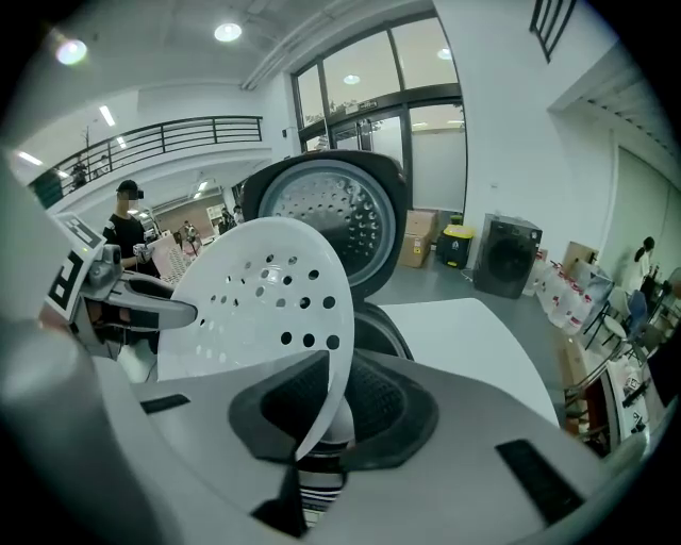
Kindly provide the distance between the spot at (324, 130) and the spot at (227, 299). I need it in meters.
3.95

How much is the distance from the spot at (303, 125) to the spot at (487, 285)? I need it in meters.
4.67

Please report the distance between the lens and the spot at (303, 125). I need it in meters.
3.00

